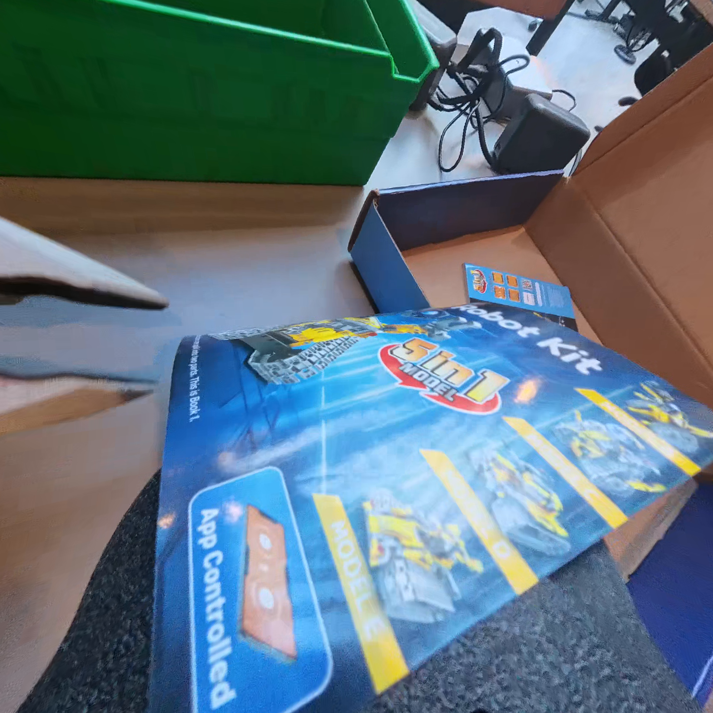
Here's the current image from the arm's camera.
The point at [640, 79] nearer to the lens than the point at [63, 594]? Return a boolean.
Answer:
False
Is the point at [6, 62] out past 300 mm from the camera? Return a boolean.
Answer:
False
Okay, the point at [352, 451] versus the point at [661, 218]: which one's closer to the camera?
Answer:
The point at [352, 451].
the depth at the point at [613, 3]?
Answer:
Approx. 2966 mm.
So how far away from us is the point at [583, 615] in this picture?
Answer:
Approx. 46 mm.
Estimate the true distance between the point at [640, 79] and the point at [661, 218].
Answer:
Approx. 2013 mm.
